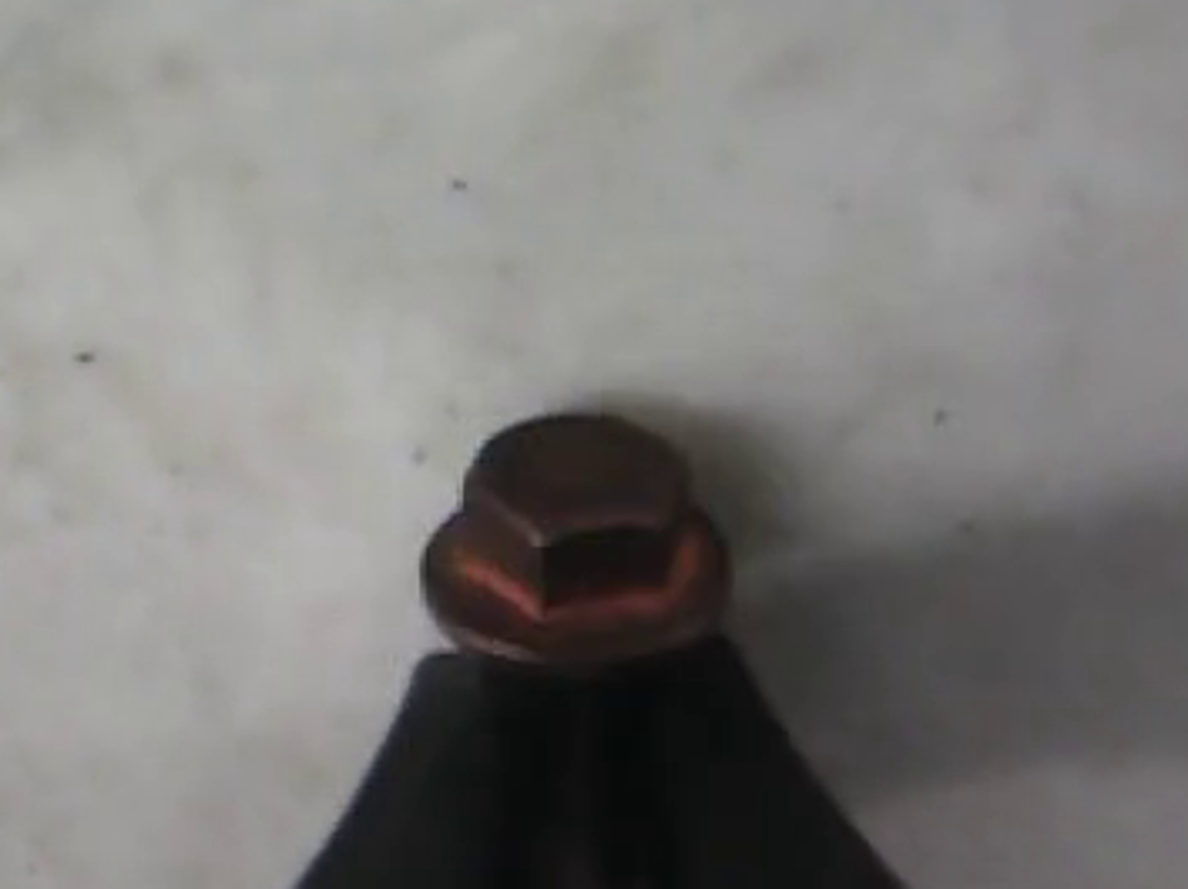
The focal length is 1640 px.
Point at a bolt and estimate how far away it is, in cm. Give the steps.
Position in the image: (582, 558)
Opposite edges: (431, 543), (723, 543)
Size in the image = 723 - 431 = 292 px
Actual size ~ 1.9 cm
Depth = focal length * actual size / size in the image = 1640 * 1.9 / 292 = 10.7 cm
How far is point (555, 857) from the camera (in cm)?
10.7
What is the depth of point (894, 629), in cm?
11.3
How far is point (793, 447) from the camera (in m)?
0.11
